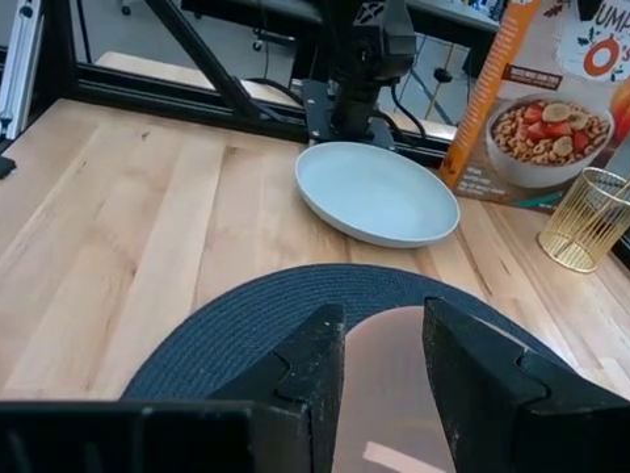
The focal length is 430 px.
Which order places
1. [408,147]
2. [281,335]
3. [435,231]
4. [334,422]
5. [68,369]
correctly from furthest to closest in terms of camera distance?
[408,147] > [435,231] > [281,335] > [68,369] > [334,422]

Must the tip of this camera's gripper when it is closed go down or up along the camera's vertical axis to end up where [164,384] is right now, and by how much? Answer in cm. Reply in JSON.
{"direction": "down", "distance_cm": 7.4}

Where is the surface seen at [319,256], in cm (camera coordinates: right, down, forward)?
(0.5, 1.9, 40.9)

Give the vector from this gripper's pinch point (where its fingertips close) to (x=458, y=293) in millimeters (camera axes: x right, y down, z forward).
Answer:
(123, 37, 300)

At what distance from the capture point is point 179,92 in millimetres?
577

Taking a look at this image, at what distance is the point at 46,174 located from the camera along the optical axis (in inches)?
16.28

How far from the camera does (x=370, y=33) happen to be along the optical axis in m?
0.50

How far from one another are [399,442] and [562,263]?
348mm

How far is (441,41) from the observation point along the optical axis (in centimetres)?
98.3

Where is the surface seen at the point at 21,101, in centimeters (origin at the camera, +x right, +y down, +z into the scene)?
(-29.6, -13.6, 45.1)

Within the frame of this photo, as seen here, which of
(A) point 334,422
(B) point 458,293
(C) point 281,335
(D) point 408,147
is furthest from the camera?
(D) point 408,147

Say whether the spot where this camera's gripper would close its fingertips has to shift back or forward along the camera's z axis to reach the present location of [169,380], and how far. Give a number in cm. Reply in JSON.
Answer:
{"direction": "forward", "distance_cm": 16.8}

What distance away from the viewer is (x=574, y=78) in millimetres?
472

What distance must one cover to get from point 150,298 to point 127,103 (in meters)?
0.32

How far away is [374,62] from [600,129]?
0.30 metres

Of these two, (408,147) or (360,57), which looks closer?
(360,57)

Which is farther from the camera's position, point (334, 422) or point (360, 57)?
point (360, 57)

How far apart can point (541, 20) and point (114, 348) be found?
50.2 centimetres

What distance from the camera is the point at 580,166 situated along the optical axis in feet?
1.80

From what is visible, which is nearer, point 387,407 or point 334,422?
point 334,422

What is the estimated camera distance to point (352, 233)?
42.7 centimetres

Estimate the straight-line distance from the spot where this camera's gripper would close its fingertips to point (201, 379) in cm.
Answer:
21.0

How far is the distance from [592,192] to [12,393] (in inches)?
22.28

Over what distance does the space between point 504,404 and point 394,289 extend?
0.34m

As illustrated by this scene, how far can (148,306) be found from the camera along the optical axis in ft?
1.05

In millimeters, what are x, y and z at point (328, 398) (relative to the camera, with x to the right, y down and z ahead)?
(2, 28, 73)

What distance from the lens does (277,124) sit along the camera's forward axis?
567 millimetres
